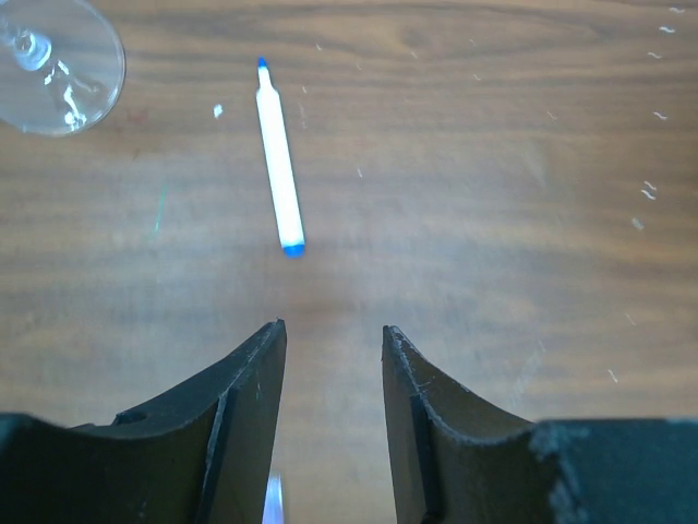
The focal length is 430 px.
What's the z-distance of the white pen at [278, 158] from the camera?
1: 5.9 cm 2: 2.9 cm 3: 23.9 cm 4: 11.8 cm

3

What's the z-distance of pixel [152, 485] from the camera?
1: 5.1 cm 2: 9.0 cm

1

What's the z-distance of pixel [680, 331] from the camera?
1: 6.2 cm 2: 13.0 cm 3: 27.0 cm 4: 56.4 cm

3

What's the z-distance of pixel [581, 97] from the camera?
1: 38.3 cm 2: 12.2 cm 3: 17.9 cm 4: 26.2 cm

4

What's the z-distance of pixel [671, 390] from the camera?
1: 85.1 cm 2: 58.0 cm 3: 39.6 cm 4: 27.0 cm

4

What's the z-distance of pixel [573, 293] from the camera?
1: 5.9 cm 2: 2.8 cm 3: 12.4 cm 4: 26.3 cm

4

